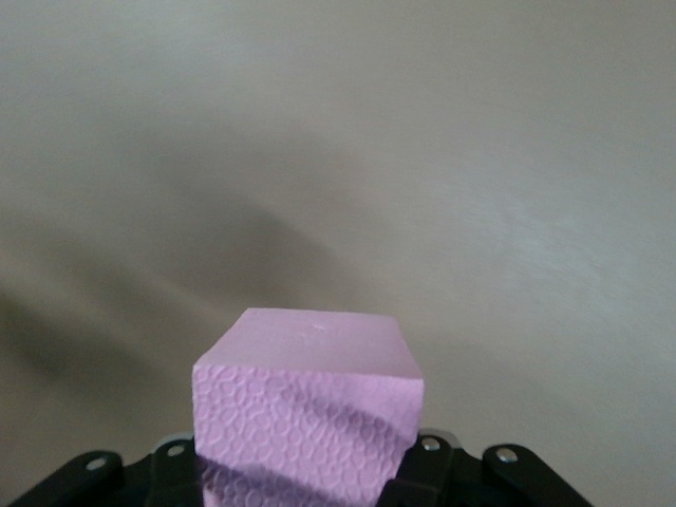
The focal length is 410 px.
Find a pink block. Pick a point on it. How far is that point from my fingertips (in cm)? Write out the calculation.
Where the fingertips would meet: pixel (313, 404), depth: about 16.4 cm
Pink block: pixel (308, 396), depth: about 10.6 cm
Ahead = object depth - fingertip depth = 10.6 - 16.4 = -5.8 cm
Right of the fingertips: about 0.3 cm
Down from the fingertips: about -2.3 cm
Total distance = sqrt(ahead^2 + right^2 + down^2) = sqrt((-5.8)^2 + 0.3^2 + (-2.3)^2) = 6.2 cm
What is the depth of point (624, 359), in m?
0.281
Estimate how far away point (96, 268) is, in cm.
30.8
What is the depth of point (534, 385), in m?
0.290
